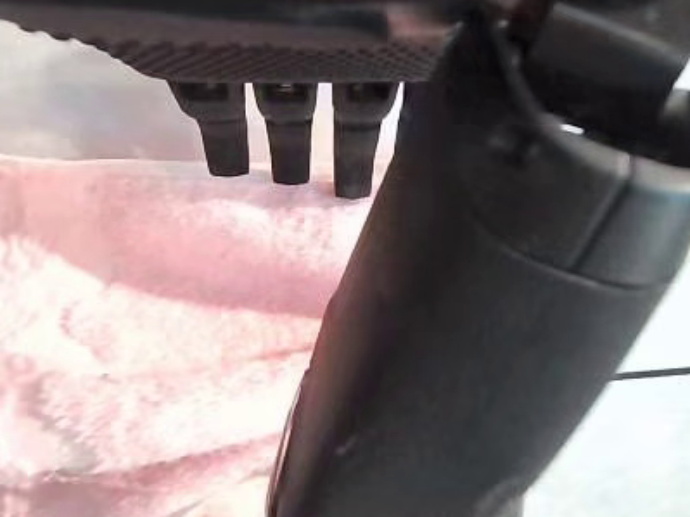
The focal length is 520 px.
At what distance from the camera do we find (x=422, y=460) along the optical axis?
0.237ft

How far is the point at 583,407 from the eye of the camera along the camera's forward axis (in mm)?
66

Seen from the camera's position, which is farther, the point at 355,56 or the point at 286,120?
the point at 286,120

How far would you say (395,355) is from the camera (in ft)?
0.218

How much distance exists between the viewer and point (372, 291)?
6.7 centimetres

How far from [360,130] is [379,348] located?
0.340 ft

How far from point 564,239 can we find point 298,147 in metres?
0.141

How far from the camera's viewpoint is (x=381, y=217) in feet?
0.218

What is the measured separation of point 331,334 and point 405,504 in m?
0.026

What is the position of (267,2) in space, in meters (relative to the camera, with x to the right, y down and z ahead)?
(-0.009, -0.029, 0.057)

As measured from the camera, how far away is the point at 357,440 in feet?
0.239

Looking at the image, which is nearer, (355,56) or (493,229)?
(493,229)

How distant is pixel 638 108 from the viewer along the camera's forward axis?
54mm

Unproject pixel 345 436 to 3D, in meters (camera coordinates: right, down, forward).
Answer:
(0.000, 0.024, 0.074)

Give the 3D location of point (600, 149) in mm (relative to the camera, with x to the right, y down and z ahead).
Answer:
(24, -10, 49)

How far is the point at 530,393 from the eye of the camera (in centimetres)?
6.4

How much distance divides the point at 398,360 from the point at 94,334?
7.43 inches

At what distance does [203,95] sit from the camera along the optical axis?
0.147 meters

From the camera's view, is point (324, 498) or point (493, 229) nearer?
point (493, 229)

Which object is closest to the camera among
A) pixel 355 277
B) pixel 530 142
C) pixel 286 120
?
pixel 530 142

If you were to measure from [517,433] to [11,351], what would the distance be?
0.706 feet

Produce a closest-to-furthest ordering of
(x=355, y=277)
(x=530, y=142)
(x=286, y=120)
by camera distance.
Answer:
(x=530, y=142), (x=355, y=277), (x=286, y=120)
